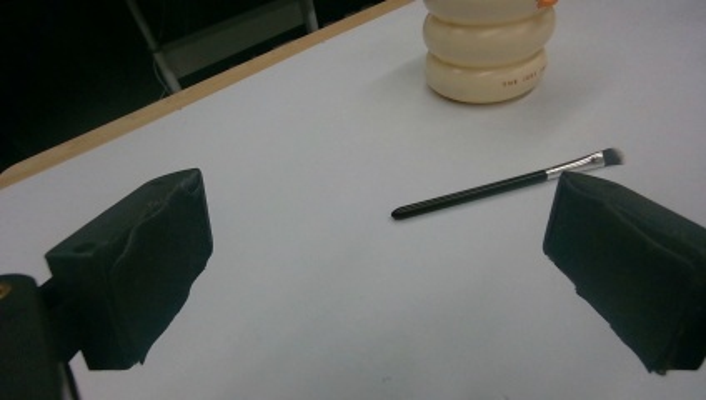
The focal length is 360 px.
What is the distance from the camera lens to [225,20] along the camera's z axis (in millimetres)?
1650

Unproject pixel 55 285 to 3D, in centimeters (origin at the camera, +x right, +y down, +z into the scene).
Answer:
(-4.8, 1.4, 5.8)

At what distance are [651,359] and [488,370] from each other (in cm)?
10.6

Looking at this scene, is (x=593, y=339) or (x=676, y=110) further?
(x=676, y=110)

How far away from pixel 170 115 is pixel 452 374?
0.369 metres

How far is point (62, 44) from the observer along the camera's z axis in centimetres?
126.7

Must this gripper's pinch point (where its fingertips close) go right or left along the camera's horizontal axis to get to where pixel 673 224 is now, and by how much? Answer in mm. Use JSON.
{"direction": "right", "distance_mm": 46}

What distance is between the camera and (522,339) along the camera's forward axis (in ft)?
0.541

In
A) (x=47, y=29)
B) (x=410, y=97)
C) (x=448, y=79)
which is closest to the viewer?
(x=448, y=79)

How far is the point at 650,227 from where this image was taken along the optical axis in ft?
0.205

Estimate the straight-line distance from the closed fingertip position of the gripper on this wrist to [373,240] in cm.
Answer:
10.7

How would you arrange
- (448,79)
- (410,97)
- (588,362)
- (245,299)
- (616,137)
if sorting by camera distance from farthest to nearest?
(410,97), (448,79), (616,137), (245,299), (588,362)

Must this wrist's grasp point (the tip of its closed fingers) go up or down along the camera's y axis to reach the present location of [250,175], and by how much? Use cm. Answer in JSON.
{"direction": "up", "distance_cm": 2.5}

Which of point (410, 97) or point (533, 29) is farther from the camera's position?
point (410, 97)

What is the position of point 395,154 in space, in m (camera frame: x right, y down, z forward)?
(0.034, -0.034, 0.277)

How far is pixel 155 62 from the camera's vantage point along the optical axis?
1.482 meters

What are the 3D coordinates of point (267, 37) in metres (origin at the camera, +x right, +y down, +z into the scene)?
(-0.422, -0.813, 1.806)

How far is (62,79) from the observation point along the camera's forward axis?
1.306 metres

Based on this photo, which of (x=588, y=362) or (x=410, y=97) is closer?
(x=588, y=362)

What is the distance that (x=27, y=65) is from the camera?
4.010ft

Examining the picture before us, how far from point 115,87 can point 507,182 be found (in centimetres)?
165.3

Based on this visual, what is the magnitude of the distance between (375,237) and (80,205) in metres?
0.243

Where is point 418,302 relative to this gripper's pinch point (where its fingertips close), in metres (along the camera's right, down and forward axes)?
(0.024, 0.046, 0.073)

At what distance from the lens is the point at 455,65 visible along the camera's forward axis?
0.957 feet

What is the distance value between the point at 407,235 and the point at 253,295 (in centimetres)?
9.5

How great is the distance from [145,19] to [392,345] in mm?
1677

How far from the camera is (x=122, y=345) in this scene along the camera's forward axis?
6.2 centimetres
